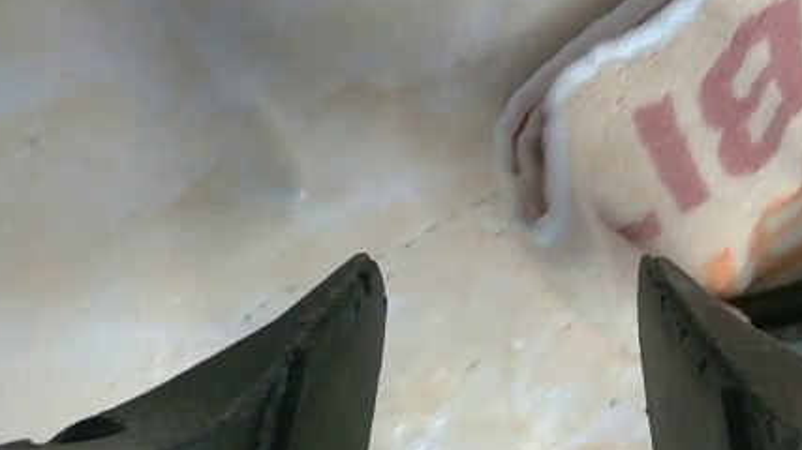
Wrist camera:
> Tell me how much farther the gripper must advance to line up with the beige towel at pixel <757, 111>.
6.5 centimetres in the pointing direction.
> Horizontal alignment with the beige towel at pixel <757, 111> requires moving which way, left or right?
Hmm, right.
